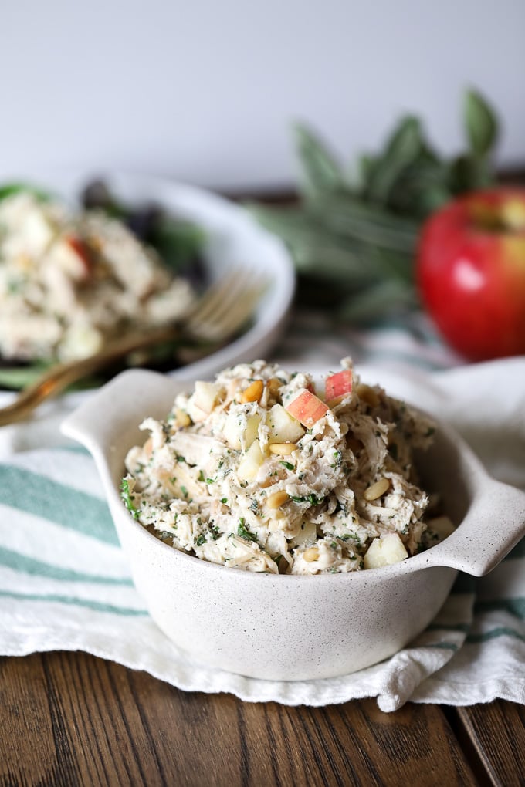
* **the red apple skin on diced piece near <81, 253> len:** 20 mm
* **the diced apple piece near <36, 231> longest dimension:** 22 mm
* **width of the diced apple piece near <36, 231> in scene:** 15 mm
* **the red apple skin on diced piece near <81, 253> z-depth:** 616 mm
